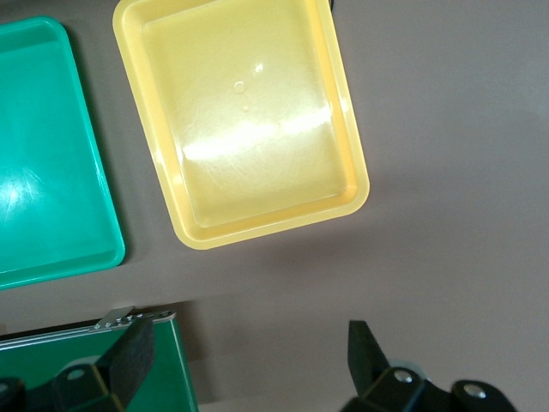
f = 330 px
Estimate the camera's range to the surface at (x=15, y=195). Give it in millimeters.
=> 473
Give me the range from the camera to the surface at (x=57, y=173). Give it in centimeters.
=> 46.6
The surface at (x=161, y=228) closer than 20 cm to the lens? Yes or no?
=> no
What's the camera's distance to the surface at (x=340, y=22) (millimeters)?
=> 427
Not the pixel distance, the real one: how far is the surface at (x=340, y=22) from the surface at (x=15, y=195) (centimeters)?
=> 51.2
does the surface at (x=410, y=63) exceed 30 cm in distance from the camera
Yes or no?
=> yes
